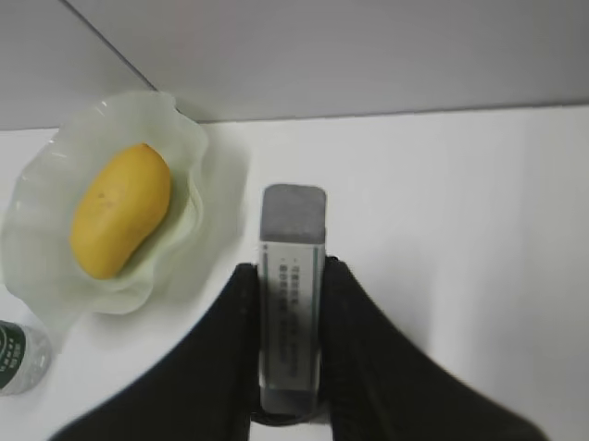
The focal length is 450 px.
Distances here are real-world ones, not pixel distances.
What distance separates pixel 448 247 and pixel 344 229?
0.244 feet

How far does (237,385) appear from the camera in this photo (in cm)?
7.9

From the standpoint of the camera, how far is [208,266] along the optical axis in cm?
37.0

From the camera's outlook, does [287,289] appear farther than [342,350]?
Yes

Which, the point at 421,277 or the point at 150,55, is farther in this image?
the point at 150,55

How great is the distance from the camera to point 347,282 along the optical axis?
0.345 ft

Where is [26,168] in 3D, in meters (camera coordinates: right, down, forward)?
(-0.249, -0.048, 0.427)

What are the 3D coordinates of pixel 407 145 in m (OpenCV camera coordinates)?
(0.086, -0.057, 0.344)

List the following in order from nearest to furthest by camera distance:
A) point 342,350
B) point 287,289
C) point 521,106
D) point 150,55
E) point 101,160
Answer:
point 342,350 → point 287,289 → point 521,106 → point 150,55 → point 101,160

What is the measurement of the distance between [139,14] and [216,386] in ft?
1.04

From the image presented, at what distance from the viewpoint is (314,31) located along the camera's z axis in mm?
296

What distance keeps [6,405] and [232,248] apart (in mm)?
236

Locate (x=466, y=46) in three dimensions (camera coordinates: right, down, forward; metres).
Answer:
(0.106, -0.108, 0.279)

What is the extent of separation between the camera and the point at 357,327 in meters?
0.09

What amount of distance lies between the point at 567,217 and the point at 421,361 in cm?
26.1

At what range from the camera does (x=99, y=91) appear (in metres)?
0.43

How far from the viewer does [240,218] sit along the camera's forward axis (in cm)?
37.9

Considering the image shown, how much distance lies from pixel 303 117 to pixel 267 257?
30.3 cm

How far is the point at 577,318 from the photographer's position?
268mm

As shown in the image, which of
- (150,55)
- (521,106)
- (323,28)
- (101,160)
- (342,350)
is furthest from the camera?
(101,160)

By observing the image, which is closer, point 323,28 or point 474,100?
point 323,28

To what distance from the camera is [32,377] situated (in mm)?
380

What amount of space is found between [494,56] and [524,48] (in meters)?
0.02
